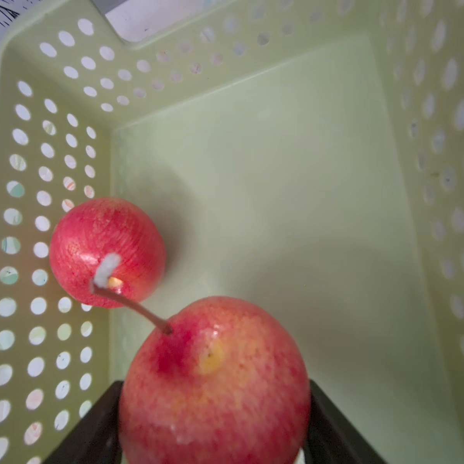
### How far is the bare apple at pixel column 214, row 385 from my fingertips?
~0.028 meters

